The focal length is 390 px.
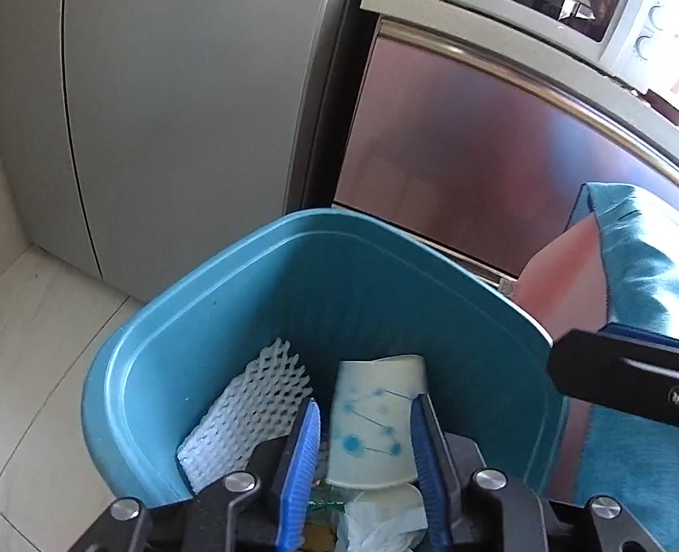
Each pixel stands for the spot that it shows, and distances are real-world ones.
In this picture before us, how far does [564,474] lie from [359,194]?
1.829 ft

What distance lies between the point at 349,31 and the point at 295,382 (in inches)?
18.41

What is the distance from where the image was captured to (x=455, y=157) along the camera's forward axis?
0.540 meters

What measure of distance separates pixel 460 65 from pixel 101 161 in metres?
0.665

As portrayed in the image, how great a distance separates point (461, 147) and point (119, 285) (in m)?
0.860

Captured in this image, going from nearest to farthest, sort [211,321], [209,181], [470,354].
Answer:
[211,321]
[470,354]
[209,181]

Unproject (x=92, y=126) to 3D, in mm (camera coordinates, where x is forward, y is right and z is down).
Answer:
(597, -475, -297)

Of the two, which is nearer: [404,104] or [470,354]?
[470,354]

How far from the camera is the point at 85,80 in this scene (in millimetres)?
536

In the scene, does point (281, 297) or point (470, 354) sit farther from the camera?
point (281, 297)

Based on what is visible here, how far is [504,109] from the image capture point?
0.467m

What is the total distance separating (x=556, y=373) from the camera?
89 mm

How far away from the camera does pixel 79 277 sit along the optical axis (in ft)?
3.163

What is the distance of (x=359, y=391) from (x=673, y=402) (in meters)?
0.192

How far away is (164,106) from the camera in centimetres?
53.2

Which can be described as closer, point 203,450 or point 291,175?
point 203,450

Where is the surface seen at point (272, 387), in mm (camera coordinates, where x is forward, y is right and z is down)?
(262, -48, 77)

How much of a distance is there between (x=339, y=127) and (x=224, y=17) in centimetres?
26.3

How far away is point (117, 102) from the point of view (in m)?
0.549

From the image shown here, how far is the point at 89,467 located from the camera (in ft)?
2.081

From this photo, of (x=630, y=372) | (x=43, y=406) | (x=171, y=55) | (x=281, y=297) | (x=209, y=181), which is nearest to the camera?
(x=630, y=372)

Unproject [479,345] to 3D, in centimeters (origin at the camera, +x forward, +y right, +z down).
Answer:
(22.1, 8.5, 4.1)

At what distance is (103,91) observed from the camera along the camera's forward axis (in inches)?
21.31
